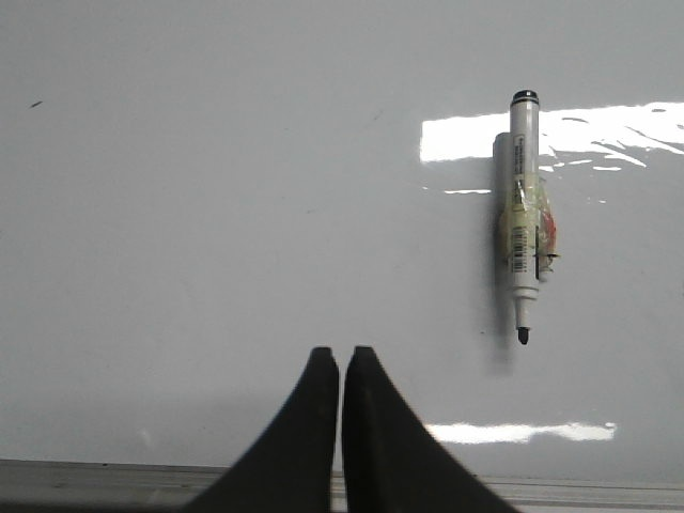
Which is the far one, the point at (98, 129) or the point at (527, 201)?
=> The point at (98, 129).
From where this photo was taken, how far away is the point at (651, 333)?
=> I'd estimate 26.8 cm.
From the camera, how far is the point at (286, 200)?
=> That's 30.0 cm.
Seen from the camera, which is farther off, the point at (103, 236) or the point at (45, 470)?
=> The point at (103, 236).
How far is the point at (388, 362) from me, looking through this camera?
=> Around 26.7 cm.
